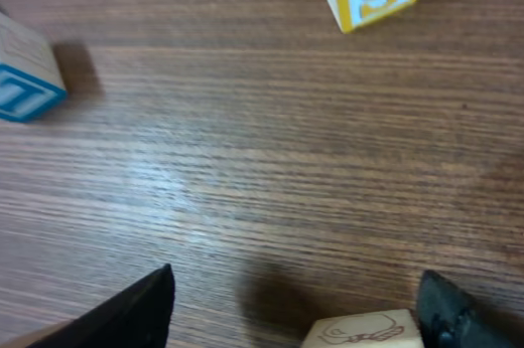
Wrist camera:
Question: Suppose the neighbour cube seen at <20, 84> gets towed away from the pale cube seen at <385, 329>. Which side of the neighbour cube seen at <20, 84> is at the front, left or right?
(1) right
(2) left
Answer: (2)

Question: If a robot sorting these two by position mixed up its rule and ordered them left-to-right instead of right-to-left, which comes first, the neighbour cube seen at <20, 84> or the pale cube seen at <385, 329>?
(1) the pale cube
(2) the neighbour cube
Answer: (2)

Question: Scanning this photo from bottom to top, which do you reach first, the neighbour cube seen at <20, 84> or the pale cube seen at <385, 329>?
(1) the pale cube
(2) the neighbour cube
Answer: (1)

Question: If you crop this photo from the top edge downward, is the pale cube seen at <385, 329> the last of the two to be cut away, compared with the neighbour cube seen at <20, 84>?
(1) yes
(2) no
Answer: (1)

